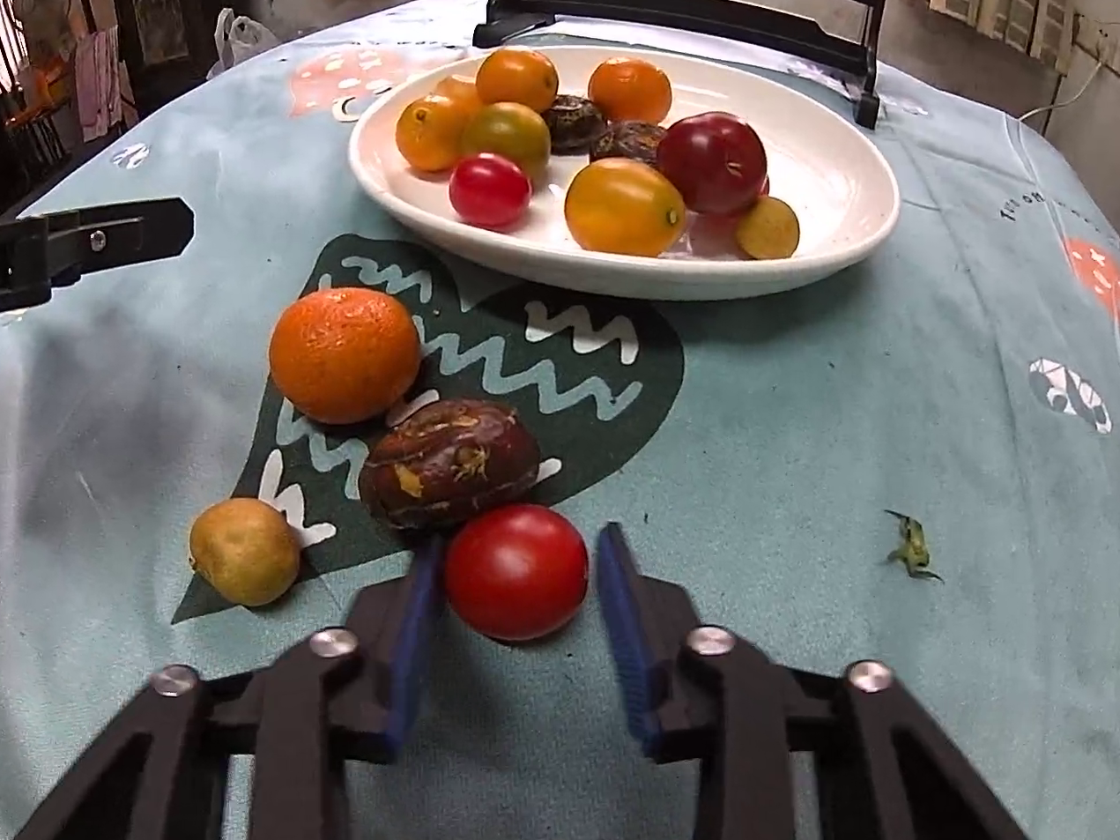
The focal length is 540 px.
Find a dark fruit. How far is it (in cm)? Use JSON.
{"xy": [453, 461], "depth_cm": 11.0}
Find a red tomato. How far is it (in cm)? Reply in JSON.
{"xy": [517, 565], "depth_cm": 10.5}
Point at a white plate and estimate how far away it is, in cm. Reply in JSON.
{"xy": [835, 179], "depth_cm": 22.3}
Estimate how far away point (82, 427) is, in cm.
16.1
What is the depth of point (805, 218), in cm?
21.0
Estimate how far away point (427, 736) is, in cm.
10.3
